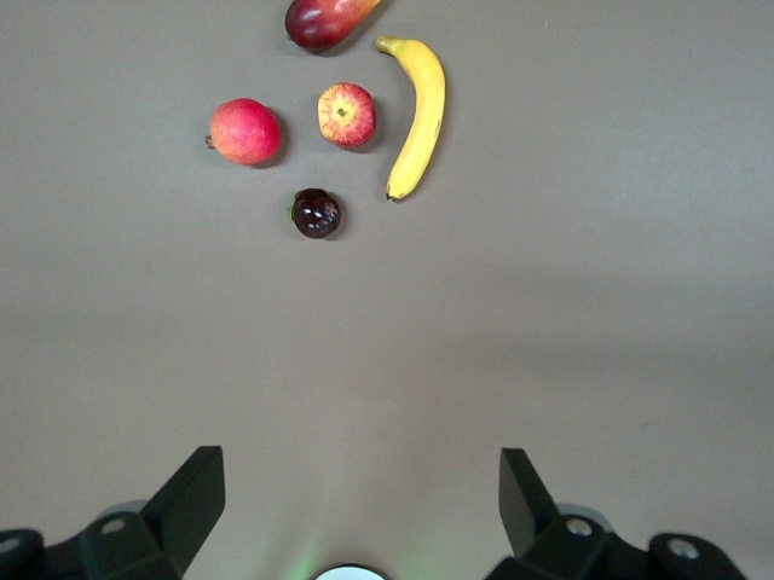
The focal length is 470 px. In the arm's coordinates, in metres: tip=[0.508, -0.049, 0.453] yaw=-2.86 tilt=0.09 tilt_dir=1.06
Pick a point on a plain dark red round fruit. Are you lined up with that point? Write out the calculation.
Plain dark red round fruit: at (316, 212)
Going straight down, the gripper lands at: (405, 289)
Gap right in the picture ~ -0.102 m
Gap up in the picture ~ 0.102 m
Picture right, in the arm's axes = (cos(yaw), sin(yaw)) = (cos(-2.86), sin(-2.86)) = (-0.961, -0.278)
Picture up, in the arm's axes = (-sin(yaw), cos(yaw)) = (0.278, -0.961)
Move = gap right * picture right + gap up * picture up = -0.102 * (-0.961, -0.278) + 0.102 * (0.278, -0.961) = (0.126, -0.070) m
Target = tip + move = (0.508, -0.049) + (0.126, -0.070) = (0.634, -0.119) m
Distance to move = sqrt(0.126**2 + (-0.070)**2) = 0.144 m
Lined up (within 0.02 m)? 0.144 >= 0.02, so no
